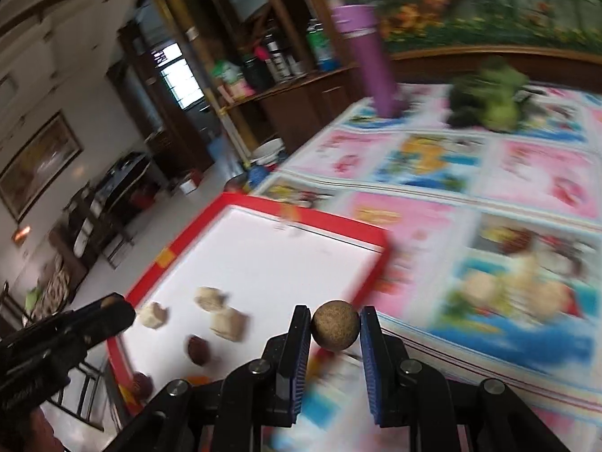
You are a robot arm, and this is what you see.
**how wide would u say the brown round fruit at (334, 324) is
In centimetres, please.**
2.2 centimetres

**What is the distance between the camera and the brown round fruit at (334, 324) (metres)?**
0.113 metres

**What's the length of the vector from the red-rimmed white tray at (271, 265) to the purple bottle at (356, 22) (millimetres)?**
377 millimetres

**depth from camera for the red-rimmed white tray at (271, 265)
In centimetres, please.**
25.9 centimetres

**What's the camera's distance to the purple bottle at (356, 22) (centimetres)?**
32.6 centimetres

